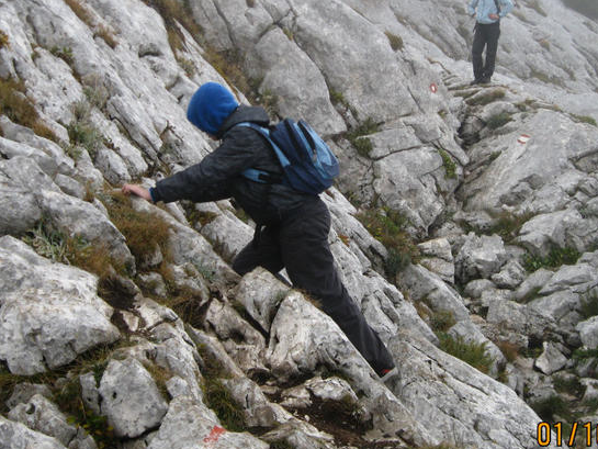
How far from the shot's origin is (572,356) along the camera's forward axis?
41.0 feet

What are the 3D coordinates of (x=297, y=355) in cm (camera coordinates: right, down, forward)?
(0, 133, 619)

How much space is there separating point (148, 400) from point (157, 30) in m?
11.4

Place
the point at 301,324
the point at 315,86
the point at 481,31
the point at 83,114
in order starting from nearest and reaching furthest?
the point at 301,324 → the point at 83,114 → the point at 315,86 → the point at 481,31

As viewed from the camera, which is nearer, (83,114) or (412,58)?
(83,114)

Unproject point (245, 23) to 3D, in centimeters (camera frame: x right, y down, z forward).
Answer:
(-165, -621, 1762)

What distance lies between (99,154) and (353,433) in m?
5.57

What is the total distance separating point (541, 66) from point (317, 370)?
27476 mm

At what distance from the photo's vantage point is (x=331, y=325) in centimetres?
648

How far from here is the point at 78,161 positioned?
812cm

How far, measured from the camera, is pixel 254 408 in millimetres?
5298

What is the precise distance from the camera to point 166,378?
200 inches

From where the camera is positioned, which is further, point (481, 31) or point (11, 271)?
point (481, 31)

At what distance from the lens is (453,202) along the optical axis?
1756cm

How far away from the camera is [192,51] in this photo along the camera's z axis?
15.2 m

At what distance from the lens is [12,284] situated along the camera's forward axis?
5.35 metres

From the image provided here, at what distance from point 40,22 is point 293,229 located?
656 centimetres

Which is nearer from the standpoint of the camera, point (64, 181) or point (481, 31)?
point (64, 181)

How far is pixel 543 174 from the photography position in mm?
17218

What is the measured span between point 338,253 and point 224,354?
5104mm

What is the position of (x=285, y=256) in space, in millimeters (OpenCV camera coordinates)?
(-147, 371, 7136)

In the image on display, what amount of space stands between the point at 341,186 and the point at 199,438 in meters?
12.8

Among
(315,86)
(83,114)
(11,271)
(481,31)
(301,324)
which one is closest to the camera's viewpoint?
(11,271)
